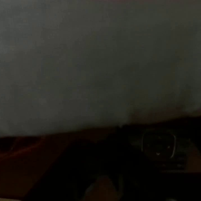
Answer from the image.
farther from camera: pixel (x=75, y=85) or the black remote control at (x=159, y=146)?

the black remote control at (x=159, y=146)

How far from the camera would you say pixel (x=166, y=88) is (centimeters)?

9 cm

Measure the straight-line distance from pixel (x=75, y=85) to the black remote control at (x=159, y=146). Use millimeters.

90 mm

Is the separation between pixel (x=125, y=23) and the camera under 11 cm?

yes

